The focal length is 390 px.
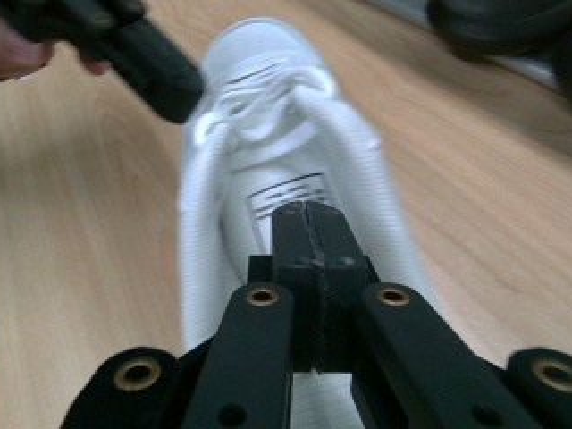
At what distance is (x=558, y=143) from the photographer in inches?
8.58

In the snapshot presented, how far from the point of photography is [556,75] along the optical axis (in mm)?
207

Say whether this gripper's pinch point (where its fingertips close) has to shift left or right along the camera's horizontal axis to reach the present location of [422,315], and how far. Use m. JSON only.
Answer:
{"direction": "right", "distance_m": 0.019}

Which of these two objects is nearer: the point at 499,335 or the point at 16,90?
the point at 499,335

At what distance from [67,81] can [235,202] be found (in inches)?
12.76

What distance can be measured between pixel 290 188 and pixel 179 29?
0.307 metres

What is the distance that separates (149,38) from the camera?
15.7 cm

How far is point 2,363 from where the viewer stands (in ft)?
0.707

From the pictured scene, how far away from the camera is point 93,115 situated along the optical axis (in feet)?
1.075

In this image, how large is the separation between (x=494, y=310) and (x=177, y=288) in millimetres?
160

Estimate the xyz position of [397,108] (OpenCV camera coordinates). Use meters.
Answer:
(0.073, -0.070, 0.258)

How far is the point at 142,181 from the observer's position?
0.891 feet

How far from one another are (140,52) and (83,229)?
0.153m

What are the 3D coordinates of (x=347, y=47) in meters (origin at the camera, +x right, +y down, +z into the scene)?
(0.048, -0.130, 0.303)

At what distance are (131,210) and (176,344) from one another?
0.103 m

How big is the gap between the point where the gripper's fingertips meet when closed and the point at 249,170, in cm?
4.8

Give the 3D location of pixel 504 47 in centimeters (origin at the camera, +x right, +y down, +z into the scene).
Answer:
(13.0, -9.9, 23.3)

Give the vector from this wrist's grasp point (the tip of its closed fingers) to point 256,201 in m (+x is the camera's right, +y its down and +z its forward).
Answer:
(-0.016, -0.011, 0.029)

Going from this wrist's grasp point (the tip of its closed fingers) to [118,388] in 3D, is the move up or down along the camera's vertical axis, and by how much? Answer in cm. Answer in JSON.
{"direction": "down", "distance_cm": 1.7}

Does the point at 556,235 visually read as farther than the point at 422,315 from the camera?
Yes

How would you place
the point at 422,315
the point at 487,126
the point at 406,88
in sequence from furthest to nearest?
the point at 406,88
the point at 487,126
the point at 422,315

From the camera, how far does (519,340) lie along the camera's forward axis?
16.9 cm

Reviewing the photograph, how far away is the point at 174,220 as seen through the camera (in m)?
0.246

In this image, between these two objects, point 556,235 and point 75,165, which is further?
point 75,165

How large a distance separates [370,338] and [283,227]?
0.122 feet

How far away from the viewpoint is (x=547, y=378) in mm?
56

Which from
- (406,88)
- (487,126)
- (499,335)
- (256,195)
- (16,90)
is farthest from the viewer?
(16,90)
